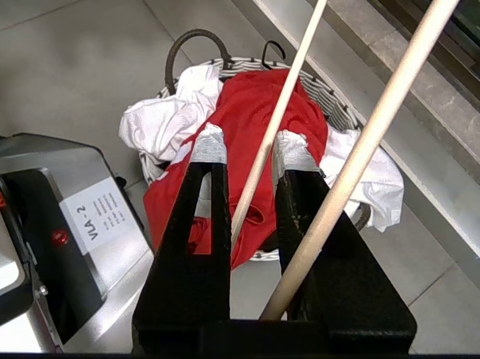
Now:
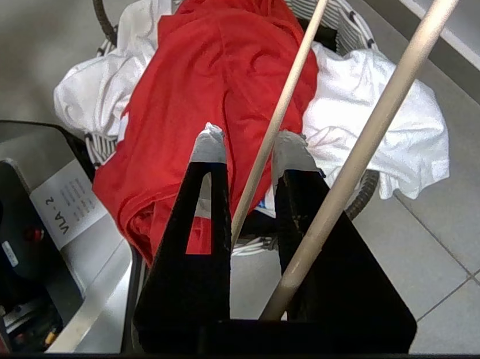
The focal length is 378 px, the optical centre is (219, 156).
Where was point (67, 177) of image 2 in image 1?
[101, 190]
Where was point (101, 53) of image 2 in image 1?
[160, 95]
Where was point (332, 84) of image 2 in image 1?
[335, 148]
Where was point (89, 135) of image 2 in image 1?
[144, 156]
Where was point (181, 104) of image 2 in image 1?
[242, 141]
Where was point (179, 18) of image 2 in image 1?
[243, 84]
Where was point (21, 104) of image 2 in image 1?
[17, 129]
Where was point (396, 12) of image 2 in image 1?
hidden
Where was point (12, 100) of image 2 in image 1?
[9, 124]
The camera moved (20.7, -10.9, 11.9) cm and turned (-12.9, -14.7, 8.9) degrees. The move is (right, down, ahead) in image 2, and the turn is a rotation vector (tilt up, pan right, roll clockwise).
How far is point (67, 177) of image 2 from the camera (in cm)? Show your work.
Match in image 1: (101, 190)
Lens distortion: small
Without the rotation = (101, 190) rotated by (12.9, 14.7, -8.9) degrees = (201, 115)
Shift in x = 201 - 67 = 134 px
Pixels from centre = 201 - 219 = -18 px
Depth = (focal length × move right - pixels from centre × move ahead) / shift = (378 × 20.7 - (-18) × 11.9) / 134 = (7824.6 - (-214.2)) / 134 = 8038.8 / 134 = 60.0 cm
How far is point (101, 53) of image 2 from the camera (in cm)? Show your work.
Match in image 1: (160, 95)
Lens distortion: small
Without the rotation = (160, 95) rotated by (12.9, 14.7, -8.9) degrees = (241, 7)
Shift in x = 241 - 101 = 140 px
Pixels from centre = 241 - 219 = 22 px
Depth = (focal length × move right - pixels from centre × move ahead) / shift = (378 × 20.7 - 22 × 11.9) / 140 = (7824.6 - 261.8) / 140 = 7562.8 / 140 = 54.0 cm
